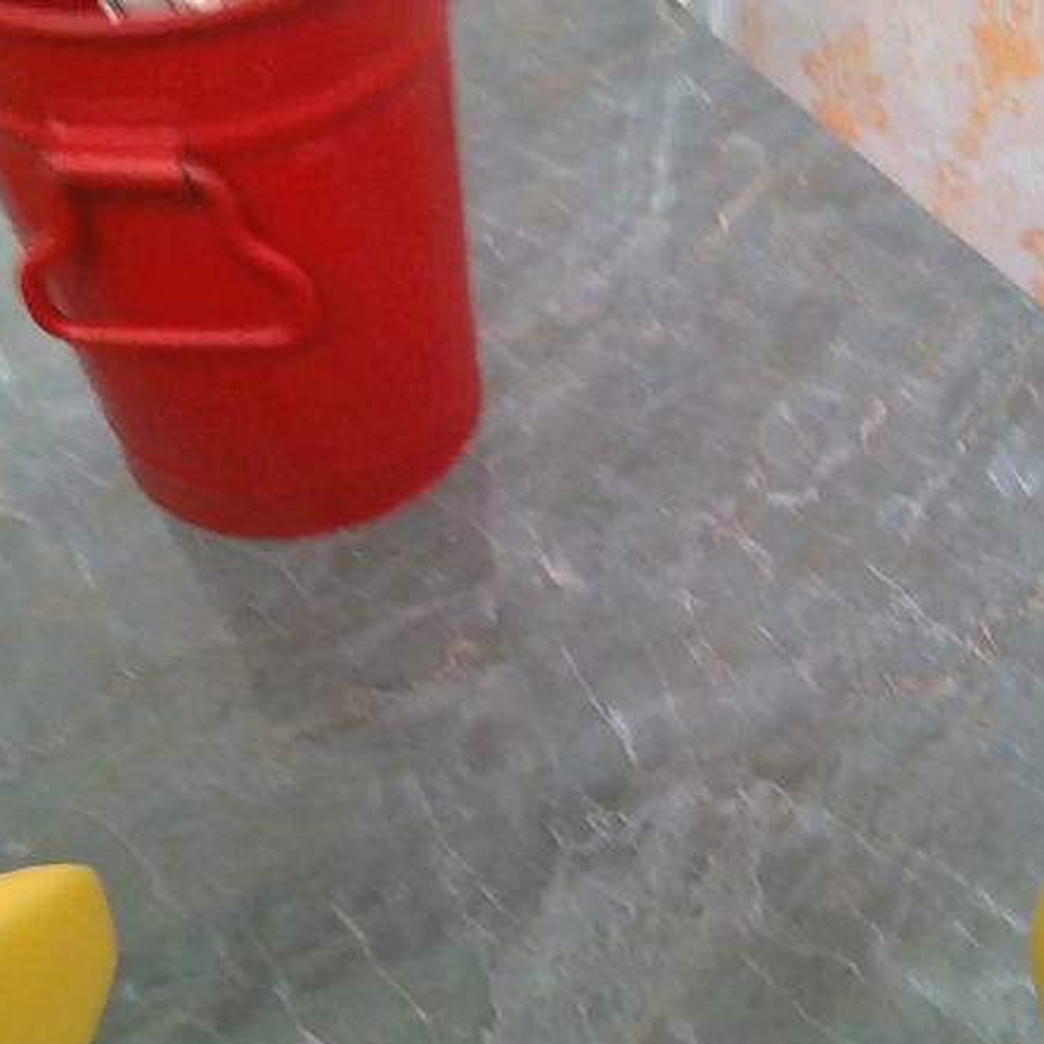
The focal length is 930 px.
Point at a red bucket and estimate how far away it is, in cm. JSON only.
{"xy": [230, 261], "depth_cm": 14.7}
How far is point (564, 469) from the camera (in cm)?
22.7
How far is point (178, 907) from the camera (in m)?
0.17
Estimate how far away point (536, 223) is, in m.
0.28
